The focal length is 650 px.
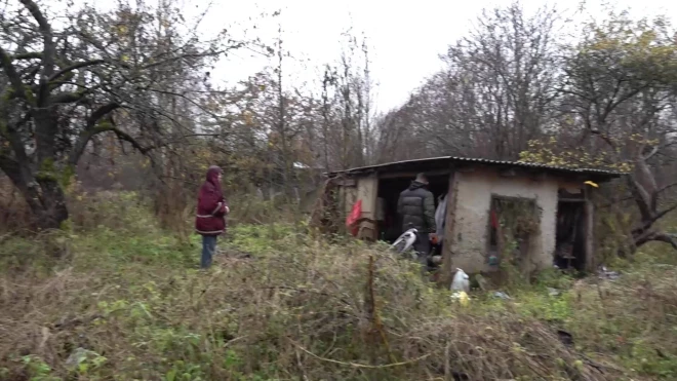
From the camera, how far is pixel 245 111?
10930mm

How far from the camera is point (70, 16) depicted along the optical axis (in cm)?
988

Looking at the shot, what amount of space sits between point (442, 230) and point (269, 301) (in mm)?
5767

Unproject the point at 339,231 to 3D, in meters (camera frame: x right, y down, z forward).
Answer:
(0.01, 0.77, 12.12)

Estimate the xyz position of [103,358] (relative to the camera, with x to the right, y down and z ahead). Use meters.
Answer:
(-1.84, 1.31, 5.04)

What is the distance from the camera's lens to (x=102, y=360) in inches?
198

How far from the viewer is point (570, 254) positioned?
40.8 ft

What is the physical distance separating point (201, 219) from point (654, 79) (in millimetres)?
11296

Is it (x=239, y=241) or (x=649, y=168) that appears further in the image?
(x=649, y=168)

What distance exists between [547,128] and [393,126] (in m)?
7.24

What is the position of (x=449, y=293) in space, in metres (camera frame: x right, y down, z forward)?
(1.40, 1.29, 8.11)

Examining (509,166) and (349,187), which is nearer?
(509,166)

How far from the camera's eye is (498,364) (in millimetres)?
5125

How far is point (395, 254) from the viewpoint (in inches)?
255

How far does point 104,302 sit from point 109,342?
0.73 metres

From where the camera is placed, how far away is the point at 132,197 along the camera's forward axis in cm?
1269

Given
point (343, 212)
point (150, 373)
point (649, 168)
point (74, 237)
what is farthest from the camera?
point (649, 168)

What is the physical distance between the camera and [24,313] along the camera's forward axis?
596cm

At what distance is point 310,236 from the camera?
297 inches

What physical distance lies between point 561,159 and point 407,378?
11.3 m

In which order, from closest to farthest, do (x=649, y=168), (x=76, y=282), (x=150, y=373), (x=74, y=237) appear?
(x=150, y=373)
(x=76, y=282)
(x=74, y=237)
(x=649, y=168)

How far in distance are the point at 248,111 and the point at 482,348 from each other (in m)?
6.93

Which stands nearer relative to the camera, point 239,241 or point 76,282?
point 76,282
